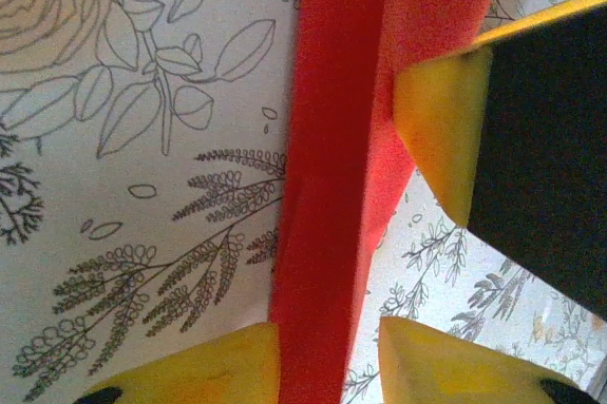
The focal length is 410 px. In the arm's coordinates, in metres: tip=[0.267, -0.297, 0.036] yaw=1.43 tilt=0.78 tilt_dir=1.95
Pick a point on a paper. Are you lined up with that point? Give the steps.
Paper: pixel (136, 51)
Going straight down, the gripper lands at: (293, 319)
Offset right in the image ≈ -0.034 m
Offset up in the image ≈ 0.063 m
Image right, in the arm's axes = (cos(yaw), sin(yaw)) = (cos(1.43), sin(1.43)) = (0.140, 0.990)
Image up, in the arm's axes = (-sin(yaw), cos(yaw)) = (-0.990, 0.140)
Move = offset right × image right + offset up × image up = -0.034 × (0.140, 0.990) + 0.063 × (-0.990, 0.140) = (-0.067, -0.025) m
Target = tip + move = (0.267, -0.297) + (-0.067, -0.025) = (0.200, -0.322) m
Distance to move = √((-0.067)² + (-0.025)²) = 0.072 m
Lined up (within 0.02 m)? 0.072 ≥ 0.02, so no
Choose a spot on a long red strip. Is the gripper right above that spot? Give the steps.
Long red strip: pixel (364, 32)
Going straight down, the gripper lands at: (293, 319)
Offset right in the image ≈ 0.018 m
Offset up in the image ≈ 0.072 m
Image right, in the arm's axes = (cos(yaw), sin(yaw)) = (cos(1.43), sin(1.43)) = (0.140, 0.990)
Image up, in the arm's axes = (-sin(yaw), cos(yaw)) = (-0.990, 0.140)
Move = offset right × image right + offset up × image up = 0.018 × (0.140, 0.990) + 0.072 × (-0.990, 0.140) = (-0.069, 0.028) m
Target = tip + move = (0.267, -0.297) + (-0.069, 0.028) = (0.198, -0.269) m
Distance to move = √((-0.069)² + 0.028²) = 0.074 m
Lined up (within 0.02 m)? 0.074 ≥ 0.02, so no
